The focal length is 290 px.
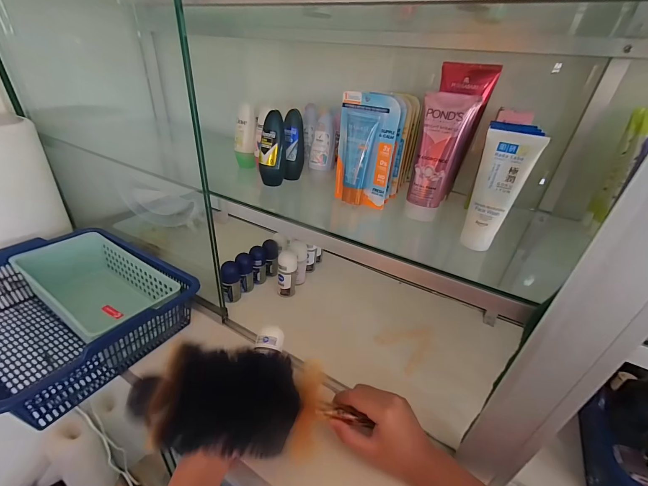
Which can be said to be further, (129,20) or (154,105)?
(154,105)

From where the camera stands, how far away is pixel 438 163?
0.38 meters

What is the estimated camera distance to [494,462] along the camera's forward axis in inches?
12.85

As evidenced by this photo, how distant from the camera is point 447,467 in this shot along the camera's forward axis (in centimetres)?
33.9

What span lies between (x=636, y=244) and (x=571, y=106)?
34.0 cm

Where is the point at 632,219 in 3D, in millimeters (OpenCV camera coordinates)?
(204, -16, 191)

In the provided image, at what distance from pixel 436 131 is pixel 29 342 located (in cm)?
68.6

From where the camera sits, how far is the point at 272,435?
0.40 metres

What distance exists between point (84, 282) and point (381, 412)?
0.60 metres

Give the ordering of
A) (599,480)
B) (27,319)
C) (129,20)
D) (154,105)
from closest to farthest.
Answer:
1. (599,480)
2. (27,319)
3. (129,20)
4. (154,105)

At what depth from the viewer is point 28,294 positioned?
0.53 metres

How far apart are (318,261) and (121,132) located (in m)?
0.63

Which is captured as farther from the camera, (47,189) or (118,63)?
(118,63)

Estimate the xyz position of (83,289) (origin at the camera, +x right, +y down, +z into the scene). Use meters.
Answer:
(-0.476, 0.091, 0.570)

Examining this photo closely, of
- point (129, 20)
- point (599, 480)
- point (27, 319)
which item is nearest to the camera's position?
point (599, 480)

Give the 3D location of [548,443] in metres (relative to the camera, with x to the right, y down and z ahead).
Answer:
(0.309, 0.276, 0.396)

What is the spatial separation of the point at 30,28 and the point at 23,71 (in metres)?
0.08

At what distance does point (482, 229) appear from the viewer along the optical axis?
0.33m

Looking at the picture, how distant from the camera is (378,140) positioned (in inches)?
15.04

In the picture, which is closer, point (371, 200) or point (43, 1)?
point (371, 200)

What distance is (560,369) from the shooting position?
251mm

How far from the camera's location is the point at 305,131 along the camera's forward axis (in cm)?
49.4

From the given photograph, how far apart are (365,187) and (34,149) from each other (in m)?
0.67
